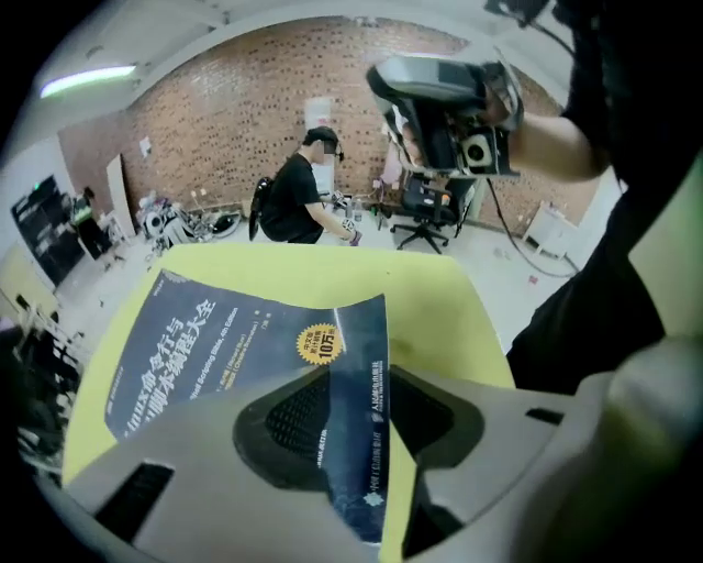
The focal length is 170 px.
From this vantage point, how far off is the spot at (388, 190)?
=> around 2.04 m
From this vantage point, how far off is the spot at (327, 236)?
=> around 1.72 m
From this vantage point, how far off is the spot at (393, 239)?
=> around 1.78 m
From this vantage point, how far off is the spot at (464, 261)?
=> around 1.67 m
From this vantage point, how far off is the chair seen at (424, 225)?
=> around 1.67 m
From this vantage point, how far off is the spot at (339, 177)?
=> around 1.97 m
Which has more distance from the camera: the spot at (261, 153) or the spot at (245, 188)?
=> the spot at (245, 188)
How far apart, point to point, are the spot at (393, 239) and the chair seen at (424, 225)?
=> around 0.36 m
